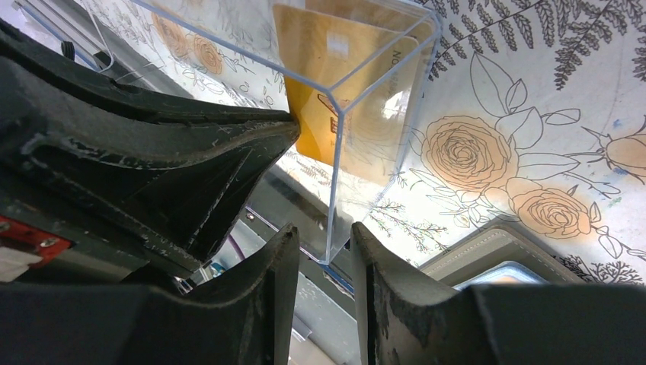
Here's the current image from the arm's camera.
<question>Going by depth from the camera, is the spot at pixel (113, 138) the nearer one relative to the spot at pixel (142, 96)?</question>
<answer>Yes</answer>
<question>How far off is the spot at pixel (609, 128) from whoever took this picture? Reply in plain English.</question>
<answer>It's about 10.1 centimeters away.</answer>
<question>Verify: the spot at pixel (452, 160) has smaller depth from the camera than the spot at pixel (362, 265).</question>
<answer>No</answer>
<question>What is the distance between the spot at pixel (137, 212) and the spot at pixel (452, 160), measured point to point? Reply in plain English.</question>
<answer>I get 12.5 centimeters.</answer>
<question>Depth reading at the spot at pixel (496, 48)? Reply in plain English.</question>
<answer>The depth is 10.8 centimeters.</answer>
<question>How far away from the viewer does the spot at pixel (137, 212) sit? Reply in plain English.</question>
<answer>Estimated at 9.5 centimeters.</answer>
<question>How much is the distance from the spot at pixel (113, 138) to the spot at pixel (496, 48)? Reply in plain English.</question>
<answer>That's roughly 11.5 centimeters.</answer>
